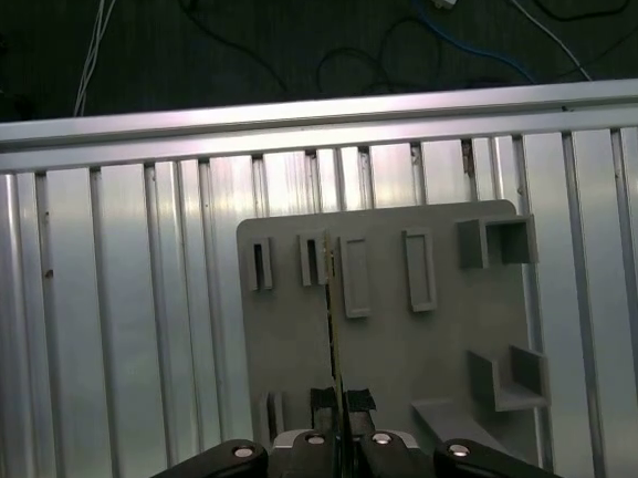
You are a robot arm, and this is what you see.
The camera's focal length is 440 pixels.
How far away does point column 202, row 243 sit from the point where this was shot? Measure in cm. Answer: 32.3
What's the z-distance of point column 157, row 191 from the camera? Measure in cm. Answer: 32.3
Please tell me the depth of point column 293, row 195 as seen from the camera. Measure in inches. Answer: 12.9
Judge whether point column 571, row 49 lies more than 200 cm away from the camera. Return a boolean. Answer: false
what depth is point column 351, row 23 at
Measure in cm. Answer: 119.0
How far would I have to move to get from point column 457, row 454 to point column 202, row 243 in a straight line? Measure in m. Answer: 0.251
